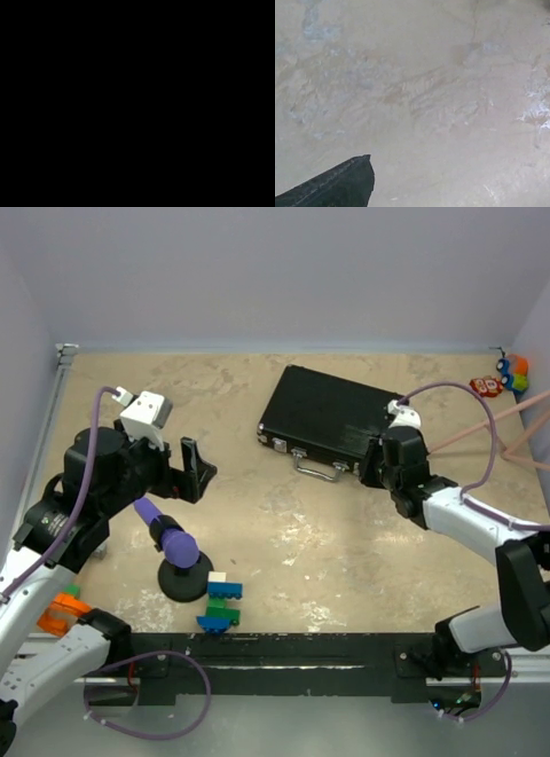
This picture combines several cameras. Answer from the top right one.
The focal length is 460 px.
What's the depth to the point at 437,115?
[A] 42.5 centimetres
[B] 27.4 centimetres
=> A
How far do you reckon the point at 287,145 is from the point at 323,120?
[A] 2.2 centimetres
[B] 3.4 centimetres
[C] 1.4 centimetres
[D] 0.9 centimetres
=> B
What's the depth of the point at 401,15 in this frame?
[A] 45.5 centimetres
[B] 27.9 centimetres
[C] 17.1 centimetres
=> A
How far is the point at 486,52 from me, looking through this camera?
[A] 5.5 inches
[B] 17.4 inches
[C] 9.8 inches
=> B
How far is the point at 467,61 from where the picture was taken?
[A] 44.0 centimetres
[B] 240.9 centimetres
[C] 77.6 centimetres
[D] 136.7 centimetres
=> A
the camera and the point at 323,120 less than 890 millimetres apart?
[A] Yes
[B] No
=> A
